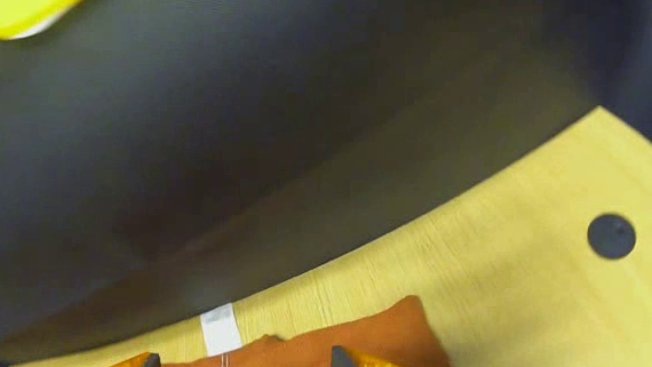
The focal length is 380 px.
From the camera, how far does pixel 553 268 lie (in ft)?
0.962

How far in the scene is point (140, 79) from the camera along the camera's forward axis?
0.506 ft

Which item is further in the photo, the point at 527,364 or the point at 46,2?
the point at 527,364

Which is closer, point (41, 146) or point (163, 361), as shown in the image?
point (41, 146)

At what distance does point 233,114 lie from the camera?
0.625 feet

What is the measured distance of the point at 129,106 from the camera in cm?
16.1

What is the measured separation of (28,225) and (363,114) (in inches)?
9.39

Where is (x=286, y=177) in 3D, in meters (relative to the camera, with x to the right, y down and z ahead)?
(-0.026, -0.004, 0.247)

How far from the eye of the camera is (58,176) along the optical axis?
0.558 feet

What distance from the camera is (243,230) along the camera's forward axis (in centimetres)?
27.6

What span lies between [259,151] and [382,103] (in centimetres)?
8.6

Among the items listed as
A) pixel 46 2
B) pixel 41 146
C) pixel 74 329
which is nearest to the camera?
pixel 46 2

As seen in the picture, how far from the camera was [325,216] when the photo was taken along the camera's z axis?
0.309 m

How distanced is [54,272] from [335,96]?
0.848 ft

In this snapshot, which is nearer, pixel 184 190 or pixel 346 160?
pixel 184 190

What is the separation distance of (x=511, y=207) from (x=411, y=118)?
0.644 ft

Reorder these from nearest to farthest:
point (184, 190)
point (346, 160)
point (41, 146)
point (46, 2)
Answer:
point (46, 2)
point (41, 146)
point (184, 190)
point (346, 160)

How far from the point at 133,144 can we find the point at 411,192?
0.248 metres

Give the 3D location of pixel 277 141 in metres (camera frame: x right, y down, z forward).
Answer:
(-0.029, -0.029, 0.218)

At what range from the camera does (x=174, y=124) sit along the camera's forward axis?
179 millimetres

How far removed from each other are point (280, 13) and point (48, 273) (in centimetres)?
27.2

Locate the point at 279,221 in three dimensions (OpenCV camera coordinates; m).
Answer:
(-0.036, 0.034, 0.287)

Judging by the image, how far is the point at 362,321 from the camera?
1.065 feet
